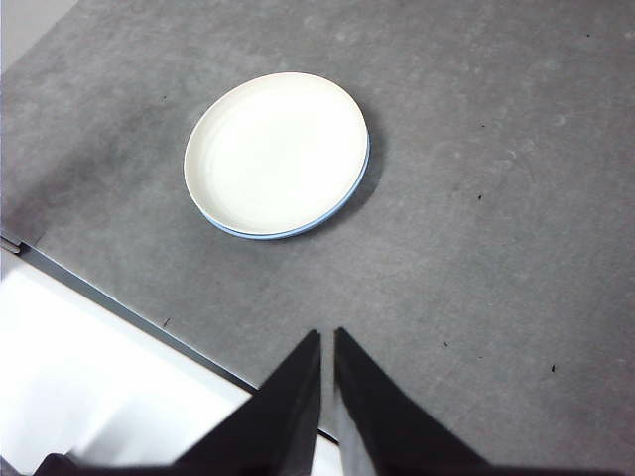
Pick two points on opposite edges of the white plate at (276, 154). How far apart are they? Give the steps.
True span ≈ 19.9 cm
Edge pixels: (192, 198), (360, 114)
Apparent span = √((360 − 192)² + (198 − 114)²) = 188 px
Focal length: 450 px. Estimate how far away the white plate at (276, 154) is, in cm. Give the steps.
Depth = focal length × true span / apparent span = 450 × 19.9 / 188 = 47.6 cm
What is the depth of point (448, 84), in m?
0.509
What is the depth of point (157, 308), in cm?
45.5
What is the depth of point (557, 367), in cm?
35.0
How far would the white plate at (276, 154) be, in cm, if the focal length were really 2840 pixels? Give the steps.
Depth = focal length × true span / apparent span = 2840 × 19.9 / 188 = 300.6 cm
